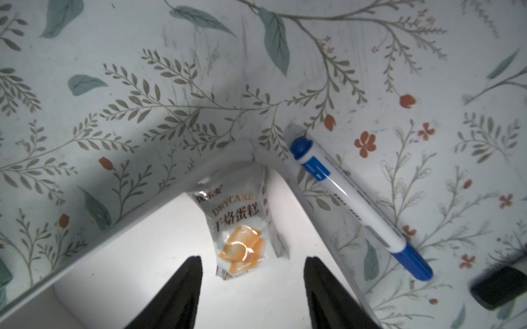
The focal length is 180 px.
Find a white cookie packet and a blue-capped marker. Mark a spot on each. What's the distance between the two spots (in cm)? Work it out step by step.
White cookie packet: pixel (231, 198), depth ≈ 10.7 cm
Blue-capped marker: pixel (319, 165), depth ≈ 11.7 cm
Difference across the image ≈ 5.7 cm
Depth difference = 11.7 - 10.7 = 1.0 cm
Distance = sqrt(difference across the image^2 + depth difference^2) = sqrt(5.7^2 + 1.0^2) = 5.8 cm
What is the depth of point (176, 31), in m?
0.12
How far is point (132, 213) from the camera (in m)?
0.13
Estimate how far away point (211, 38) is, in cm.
11.7
